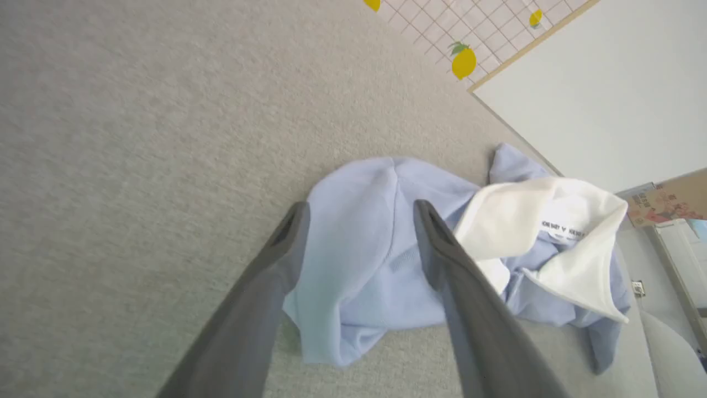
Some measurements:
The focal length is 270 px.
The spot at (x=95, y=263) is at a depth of 4 inches.
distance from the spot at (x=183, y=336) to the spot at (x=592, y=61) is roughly 51 inches
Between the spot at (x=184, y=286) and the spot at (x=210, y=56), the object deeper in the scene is the spot at (x=210, y=56).
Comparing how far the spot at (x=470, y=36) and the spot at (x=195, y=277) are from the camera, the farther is the spot at (x=470, y=36).
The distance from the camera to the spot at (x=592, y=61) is 35 inches.
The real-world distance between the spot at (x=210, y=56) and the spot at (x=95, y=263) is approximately 5 inches.
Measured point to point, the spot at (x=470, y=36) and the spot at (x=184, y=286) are 35 inches apart.
